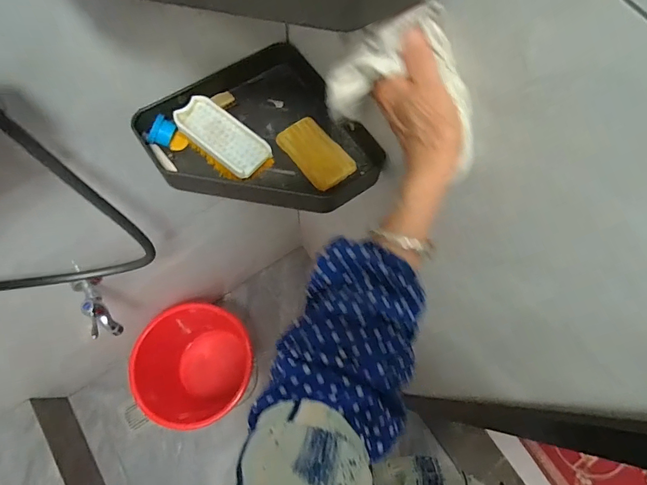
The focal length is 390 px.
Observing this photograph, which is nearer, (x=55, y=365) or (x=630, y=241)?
(x=630, y=241)

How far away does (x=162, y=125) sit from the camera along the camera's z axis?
0.516 metres

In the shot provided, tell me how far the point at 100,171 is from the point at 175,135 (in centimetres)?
12.6

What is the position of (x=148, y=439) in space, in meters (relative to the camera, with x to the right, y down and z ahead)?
(-0.531, 0.596, 1.194)

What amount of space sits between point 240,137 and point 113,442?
112.2cm

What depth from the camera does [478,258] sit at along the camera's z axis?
0.438 metres

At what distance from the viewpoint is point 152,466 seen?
116.5cm

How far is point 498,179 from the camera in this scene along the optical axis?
13.74 inches

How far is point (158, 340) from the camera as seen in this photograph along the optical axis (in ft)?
3.578

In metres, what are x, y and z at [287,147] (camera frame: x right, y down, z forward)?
(-0.048, -0.126, 0.524)

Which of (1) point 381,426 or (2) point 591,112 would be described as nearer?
(2) point 591,112

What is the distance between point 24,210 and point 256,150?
13.06 inches

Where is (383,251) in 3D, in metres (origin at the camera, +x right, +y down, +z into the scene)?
(0.048, 0.007, 0.313)

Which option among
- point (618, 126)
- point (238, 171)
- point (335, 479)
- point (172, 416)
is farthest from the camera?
point (172, 416)

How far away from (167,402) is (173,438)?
189 mm

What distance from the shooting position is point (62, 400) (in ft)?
3.826

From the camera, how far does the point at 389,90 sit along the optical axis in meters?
0.325

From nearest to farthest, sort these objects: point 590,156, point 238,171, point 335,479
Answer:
point 335,479 < point 590,156 < point 238,171

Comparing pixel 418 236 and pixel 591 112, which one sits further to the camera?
pixel 418 236

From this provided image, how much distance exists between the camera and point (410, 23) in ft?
0.987

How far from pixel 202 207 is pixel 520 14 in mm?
842

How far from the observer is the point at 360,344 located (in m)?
0.302

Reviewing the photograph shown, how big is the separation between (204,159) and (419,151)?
12.86 inches
